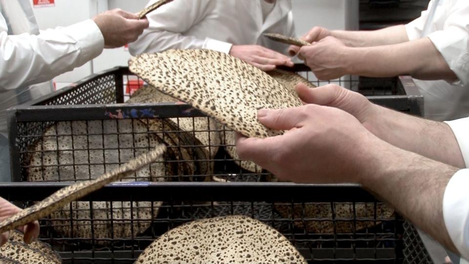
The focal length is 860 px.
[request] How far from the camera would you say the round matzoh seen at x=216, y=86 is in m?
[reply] 1.28 m
